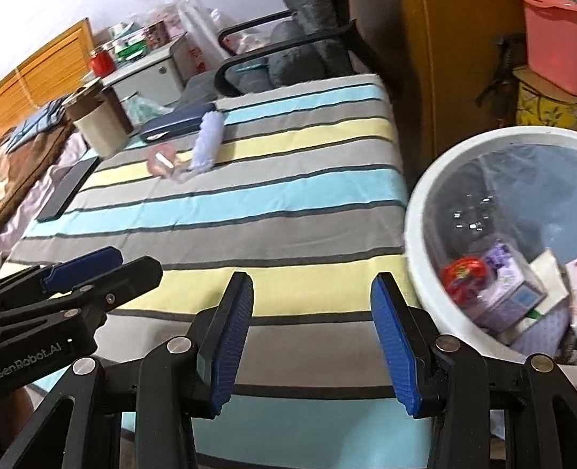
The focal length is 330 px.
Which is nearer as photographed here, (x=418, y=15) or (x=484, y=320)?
(x=484, y=320)

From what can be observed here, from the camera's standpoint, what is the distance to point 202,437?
0.174 meters

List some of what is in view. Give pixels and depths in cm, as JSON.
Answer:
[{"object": "purple box", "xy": [509, 289], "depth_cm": 19.3}, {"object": "round white plastic bin", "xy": [429, 188], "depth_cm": 23.9}, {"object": "round red wrapper", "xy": [465, 273], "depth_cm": 20.4}]

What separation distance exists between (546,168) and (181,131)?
1.638 ft

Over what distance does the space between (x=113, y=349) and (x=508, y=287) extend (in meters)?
0.310

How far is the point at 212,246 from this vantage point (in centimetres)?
29.3

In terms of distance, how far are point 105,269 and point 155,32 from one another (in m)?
1.010

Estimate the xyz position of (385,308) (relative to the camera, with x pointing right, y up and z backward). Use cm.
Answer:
(3.1, -2.4, -10.2)

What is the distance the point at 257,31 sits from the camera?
1.117 metres

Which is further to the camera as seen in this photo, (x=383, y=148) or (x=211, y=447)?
(x=383, y=148)

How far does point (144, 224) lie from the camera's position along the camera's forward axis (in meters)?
0.349

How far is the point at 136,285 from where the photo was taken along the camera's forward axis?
162 millimetres

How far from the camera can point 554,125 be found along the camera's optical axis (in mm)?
498

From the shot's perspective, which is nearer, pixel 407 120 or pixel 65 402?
pixel 65 402

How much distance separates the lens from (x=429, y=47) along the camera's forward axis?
1.839ft

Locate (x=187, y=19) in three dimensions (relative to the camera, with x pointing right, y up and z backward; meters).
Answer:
(-0.386, 0.768, -0.973)

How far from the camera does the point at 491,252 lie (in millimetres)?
224

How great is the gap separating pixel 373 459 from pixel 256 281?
154 mm
